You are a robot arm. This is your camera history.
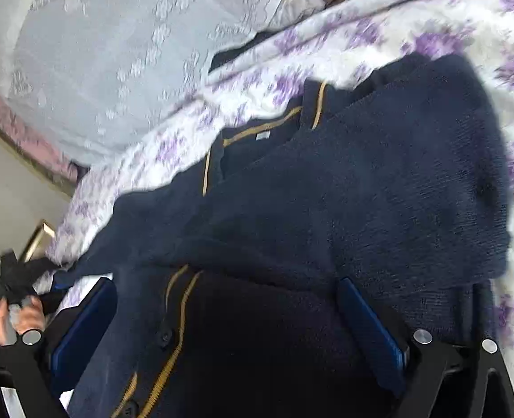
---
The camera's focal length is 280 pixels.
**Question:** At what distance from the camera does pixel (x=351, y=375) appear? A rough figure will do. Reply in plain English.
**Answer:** Pixel (x=351, y=375) sits about 9 cm away.

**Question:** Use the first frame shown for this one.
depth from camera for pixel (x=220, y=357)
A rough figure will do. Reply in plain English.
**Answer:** Its depth is about 13 cm.

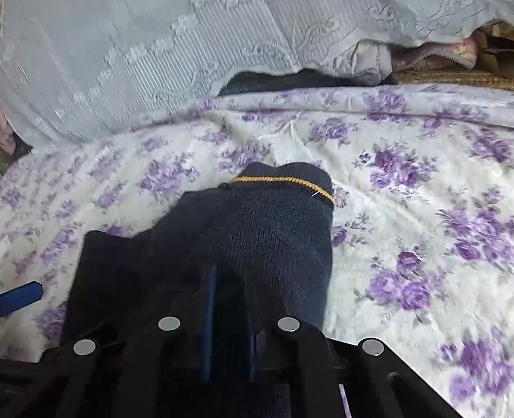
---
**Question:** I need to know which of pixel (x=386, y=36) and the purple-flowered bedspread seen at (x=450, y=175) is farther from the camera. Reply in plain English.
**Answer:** The farther one is pixel (x=386, y=36).

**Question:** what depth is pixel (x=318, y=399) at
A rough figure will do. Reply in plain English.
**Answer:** Around 5 cm.

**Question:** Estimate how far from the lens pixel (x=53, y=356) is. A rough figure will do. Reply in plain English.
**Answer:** Somewhere near 6 cm.

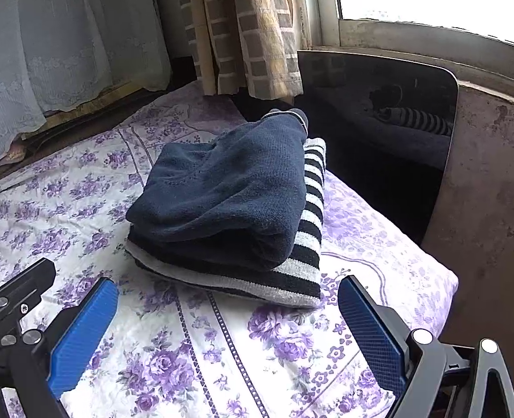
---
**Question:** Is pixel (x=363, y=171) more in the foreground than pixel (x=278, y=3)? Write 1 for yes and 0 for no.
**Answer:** 0

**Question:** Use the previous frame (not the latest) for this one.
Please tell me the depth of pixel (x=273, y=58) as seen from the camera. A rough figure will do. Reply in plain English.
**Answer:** Roughly 41 cm from the viewpoint.

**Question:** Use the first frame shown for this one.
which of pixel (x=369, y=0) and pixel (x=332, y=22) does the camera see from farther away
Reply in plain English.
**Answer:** The more distant is pixel (x=332, y=22).

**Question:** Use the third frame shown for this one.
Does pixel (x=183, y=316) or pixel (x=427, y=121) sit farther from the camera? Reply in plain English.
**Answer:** It's pixel (x=427, y=121).

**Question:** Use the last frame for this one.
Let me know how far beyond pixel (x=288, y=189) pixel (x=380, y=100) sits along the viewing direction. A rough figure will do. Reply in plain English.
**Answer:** The gap is 30 cm.

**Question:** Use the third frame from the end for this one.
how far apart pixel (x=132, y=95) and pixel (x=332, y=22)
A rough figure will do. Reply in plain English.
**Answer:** I'd say 60 cm.

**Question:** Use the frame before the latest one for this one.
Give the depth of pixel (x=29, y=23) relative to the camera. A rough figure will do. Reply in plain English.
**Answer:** About 39 cm.

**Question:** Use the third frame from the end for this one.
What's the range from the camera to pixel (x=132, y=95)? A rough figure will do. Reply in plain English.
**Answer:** The depth is 64 cm.

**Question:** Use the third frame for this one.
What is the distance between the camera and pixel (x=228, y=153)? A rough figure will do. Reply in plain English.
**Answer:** 29 cm from the camera.

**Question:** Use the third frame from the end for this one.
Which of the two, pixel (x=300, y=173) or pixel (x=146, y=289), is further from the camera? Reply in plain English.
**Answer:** Probably pixel (x=146, y=289).

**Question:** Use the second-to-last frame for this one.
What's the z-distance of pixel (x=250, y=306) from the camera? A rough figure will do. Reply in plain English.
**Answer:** Its depth is about 9 cm.

